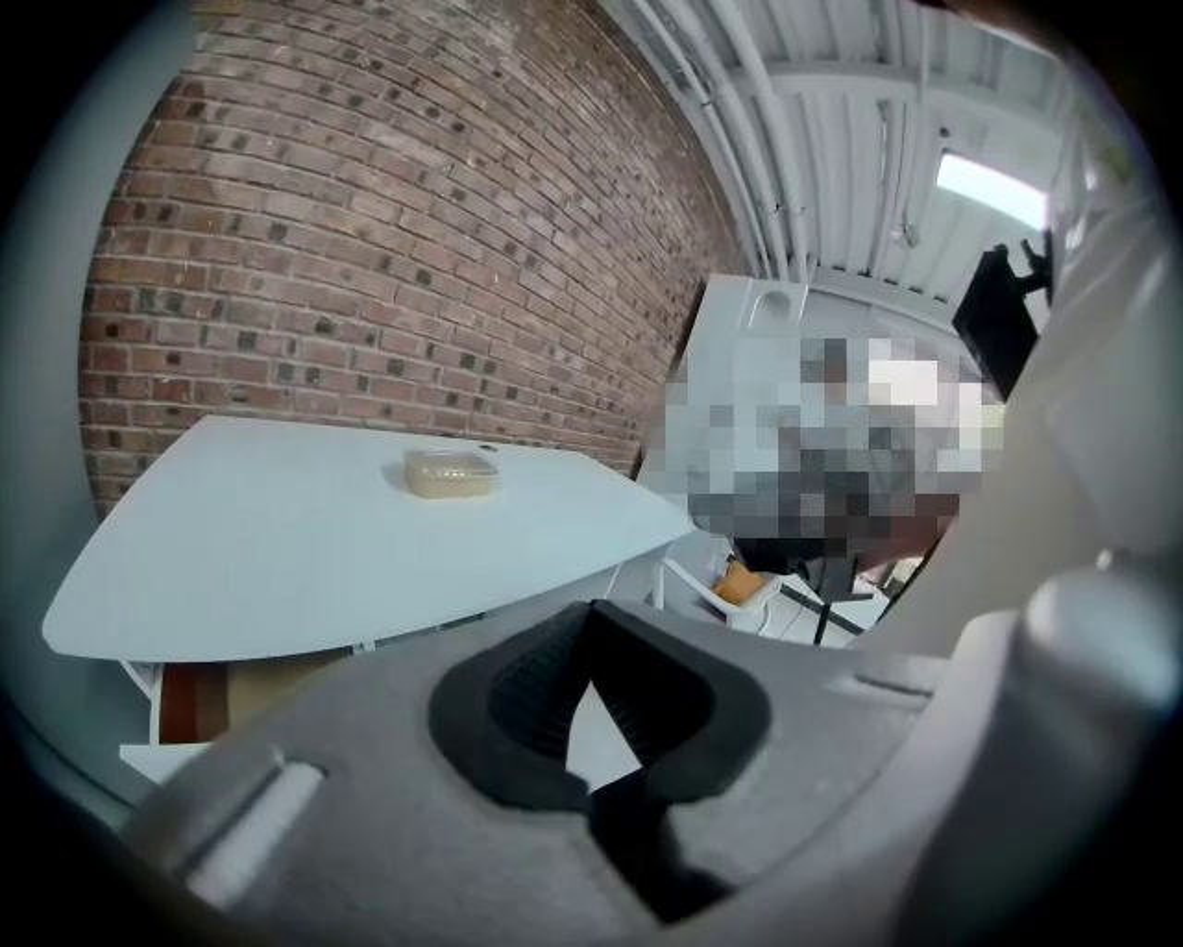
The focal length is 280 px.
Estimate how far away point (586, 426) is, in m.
1.216
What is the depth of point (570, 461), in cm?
98.9
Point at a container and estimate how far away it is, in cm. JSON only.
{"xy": [451, 476], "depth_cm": 44.6}
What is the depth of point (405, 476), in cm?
42.0
